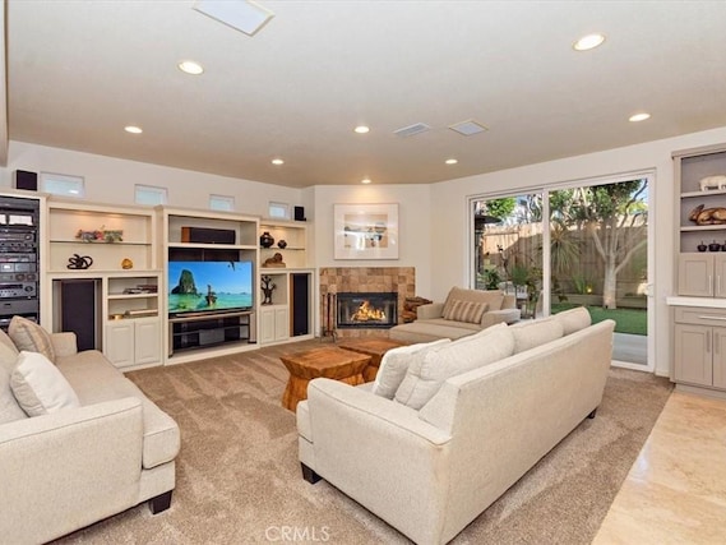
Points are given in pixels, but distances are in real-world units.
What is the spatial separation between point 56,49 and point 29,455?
2.33 meters

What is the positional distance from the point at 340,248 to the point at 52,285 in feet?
12.5

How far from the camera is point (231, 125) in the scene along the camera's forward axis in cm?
371

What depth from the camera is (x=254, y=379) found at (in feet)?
13.4

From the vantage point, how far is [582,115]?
3.60m

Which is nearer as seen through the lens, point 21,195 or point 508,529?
point 508,529

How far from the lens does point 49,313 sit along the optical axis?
3.96 metres

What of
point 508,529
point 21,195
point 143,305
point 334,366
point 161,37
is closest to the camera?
point 508,529

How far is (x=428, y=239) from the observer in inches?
259

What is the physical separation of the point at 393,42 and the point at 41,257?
13.1 feet

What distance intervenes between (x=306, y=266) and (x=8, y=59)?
457 centimetres

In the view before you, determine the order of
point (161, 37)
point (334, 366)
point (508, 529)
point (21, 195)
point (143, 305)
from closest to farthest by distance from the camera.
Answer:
point (508, 529), point (161, 37), point (334, 366), point (21, 195), point (143, 305)

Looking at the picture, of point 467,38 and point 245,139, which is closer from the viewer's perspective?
point 467,38

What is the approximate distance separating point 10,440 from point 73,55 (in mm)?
2283

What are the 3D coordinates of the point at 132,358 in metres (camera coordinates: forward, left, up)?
(4.46, 2.71, -1.00)

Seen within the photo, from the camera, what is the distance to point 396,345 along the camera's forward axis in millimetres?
3873

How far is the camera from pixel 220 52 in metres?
2.42

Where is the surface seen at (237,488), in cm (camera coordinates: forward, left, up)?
(213, 69, -119)

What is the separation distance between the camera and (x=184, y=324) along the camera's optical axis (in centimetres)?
519

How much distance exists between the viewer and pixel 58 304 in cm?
411

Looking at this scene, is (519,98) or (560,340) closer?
(560,340)

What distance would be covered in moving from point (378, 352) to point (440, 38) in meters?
2.45

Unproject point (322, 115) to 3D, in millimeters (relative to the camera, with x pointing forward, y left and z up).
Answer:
(3482, 370, 1403)
